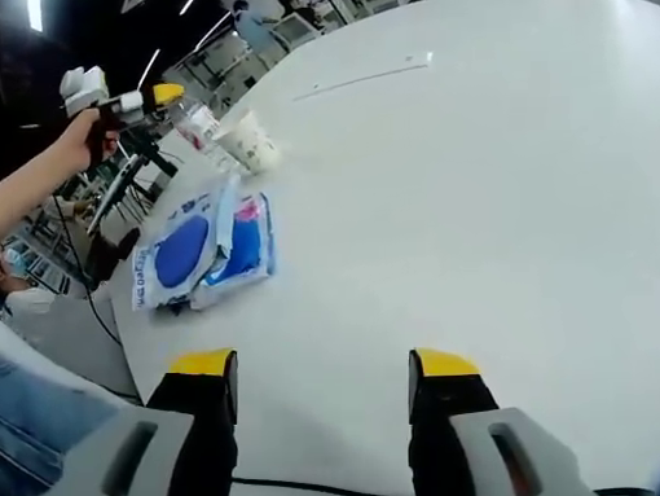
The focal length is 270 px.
Measure the width of the paper cup seen at (246, 141) from the image. Report lengths in millimetres. Answer in JSON.
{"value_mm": 53}

distance from camera to the paper cup seen at (246, 141), in millimetres? Answer in JSON.
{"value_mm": 342}

